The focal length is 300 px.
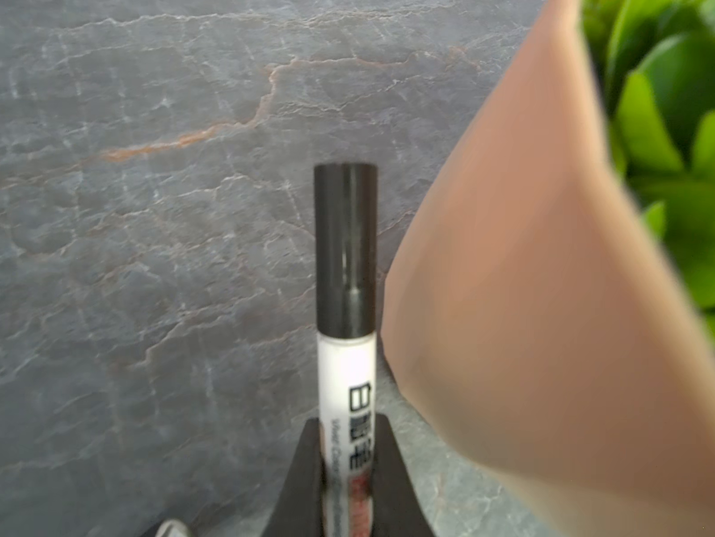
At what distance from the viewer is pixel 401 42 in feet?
0.71

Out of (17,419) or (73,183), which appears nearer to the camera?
(17,419)

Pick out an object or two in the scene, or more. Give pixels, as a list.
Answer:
- black cap [346,247]

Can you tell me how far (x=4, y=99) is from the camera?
13.7 cm

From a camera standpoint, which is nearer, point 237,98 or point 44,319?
point 44,319

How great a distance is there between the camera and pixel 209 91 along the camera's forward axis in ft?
0.55

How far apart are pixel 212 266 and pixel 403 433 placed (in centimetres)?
11.3

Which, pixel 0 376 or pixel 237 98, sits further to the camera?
pixel 237 98

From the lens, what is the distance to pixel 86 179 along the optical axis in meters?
0.14

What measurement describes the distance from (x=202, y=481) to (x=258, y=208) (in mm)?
113

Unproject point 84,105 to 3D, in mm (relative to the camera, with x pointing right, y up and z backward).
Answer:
(-141, 78, -146)

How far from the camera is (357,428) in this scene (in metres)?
0.07

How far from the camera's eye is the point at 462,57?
8.97 inches

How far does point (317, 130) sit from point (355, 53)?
68 millimetres

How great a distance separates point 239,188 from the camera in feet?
0.50

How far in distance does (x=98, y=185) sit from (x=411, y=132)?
6.83 inches

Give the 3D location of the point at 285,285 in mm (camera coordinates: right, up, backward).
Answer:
(-35, -8, -145)

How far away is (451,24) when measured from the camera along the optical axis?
237 millimetres
